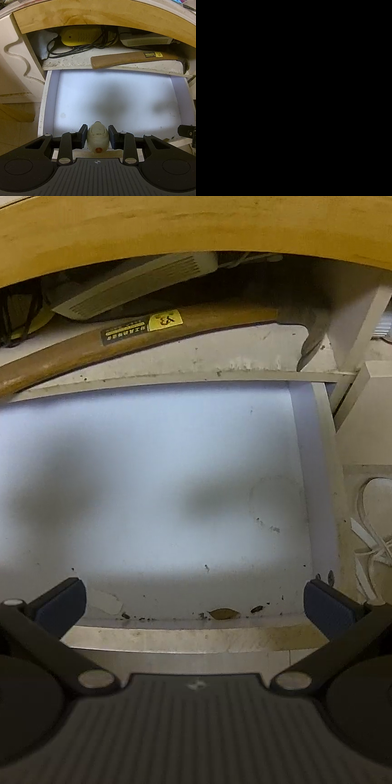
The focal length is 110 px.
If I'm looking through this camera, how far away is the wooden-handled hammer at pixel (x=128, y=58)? Estimated at 24.5 centimeters.
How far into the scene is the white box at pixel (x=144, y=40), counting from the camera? Around 25.5 centimeters.
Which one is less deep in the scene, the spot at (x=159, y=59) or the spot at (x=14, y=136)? The spot at (x=159, y=59), it seems.
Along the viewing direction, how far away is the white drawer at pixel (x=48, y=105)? Approximately 24.9 centimeters.
